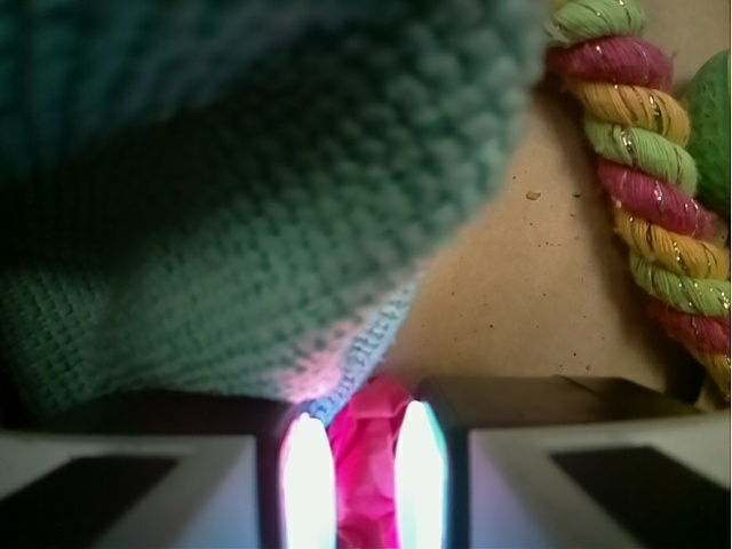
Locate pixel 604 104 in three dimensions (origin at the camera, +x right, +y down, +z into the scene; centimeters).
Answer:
(5.0, -3.4, 6.9)

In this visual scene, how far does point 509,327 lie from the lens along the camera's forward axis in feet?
0.283

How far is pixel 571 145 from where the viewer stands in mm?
83

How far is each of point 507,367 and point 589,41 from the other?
2.71 inches

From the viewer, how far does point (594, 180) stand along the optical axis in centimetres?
8.5

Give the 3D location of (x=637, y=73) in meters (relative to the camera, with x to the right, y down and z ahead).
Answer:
(0.053, -0.037, 0.063)

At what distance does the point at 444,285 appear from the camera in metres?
0.083

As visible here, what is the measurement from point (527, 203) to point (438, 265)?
0.082 ft

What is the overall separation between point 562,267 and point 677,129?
36 mm

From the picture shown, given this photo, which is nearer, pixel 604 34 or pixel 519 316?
pixel 604 34

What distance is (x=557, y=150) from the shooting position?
3.26 inches

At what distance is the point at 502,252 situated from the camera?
0.084 m

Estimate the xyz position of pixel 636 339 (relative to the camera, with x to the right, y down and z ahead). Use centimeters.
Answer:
(7.4, 1.5, 9.2)

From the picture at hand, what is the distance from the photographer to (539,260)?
85 mm

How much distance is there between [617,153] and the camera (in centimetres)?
7.3

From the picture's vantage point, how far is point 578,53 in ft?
0.214

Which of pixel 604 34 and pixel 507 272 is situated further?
pixel 507 272

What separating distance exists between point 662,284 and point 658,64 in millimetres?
43

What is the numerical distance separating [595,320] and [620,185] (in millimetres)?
33

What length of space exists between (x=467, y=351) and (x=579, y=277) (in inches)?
1.28

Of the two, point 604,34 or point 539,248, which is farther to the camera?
point 539,248
